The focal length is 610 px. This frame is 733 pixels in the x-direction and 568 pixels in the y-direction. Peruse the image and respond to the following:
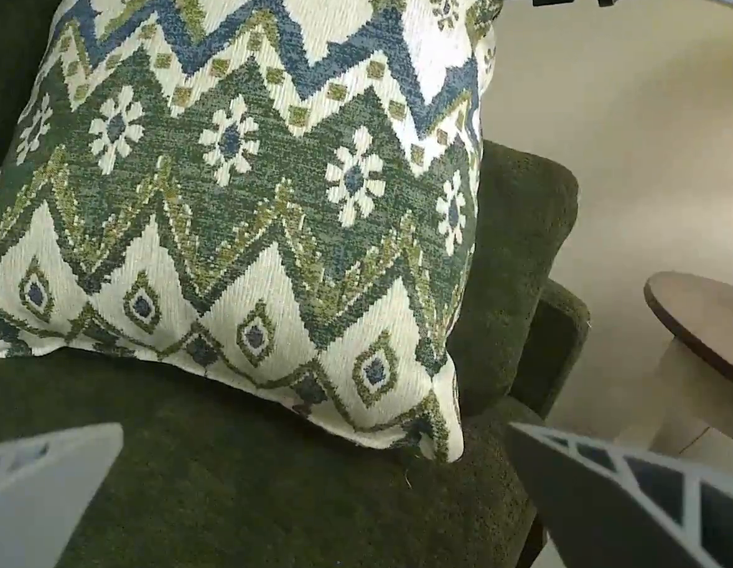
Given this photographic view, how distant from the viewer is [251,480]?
0.422m

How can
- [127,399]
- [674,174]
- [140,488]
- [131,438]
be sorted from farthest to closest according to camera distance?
1. [674,174]
2. [127,399]
3. [131,438]
4. [140,488]

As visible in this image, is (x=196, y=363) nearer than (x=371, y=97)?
No

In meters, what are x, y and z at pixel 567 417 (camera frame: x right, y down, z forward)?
(0.544, 0.360, 1.641)

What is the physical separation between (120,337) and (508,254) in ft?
1.171

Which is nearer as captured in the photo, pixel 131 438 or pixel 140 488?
pixel 140 488

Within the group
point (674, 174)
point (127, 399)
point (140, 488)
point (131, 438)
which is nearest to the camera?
point (140, 488)

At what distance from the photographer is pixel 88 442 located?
0.321 ft

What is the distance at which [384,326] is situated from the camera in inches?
15.68

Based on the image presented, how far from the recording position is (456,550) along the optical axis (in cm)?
44.3

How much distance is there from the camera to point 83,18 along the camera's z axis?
44.4cm

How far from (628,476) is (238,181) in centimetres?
34.3

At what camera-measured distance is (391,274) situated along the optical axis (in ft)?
1.308

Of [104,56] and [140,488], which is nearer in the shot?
[140,488]

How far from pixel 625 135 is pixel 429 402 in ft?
4.047

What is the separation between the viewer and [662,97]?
1370mm

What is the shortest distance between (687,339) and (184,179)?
737 mm

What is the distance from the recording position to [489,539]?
47.1cm

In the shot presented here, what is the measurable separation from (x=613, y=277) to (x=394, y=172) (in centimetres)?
125.5

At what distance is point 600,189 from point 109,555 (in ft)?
4.605

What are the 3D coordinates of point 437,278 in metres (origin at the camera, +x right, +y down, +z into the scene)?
(0.049, -0.003, 0.411)

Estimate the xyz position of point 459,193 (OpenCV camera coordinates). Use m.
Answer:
(0.066, -0.062, 0.424)

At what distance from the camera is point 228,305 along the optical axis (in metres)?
0.397
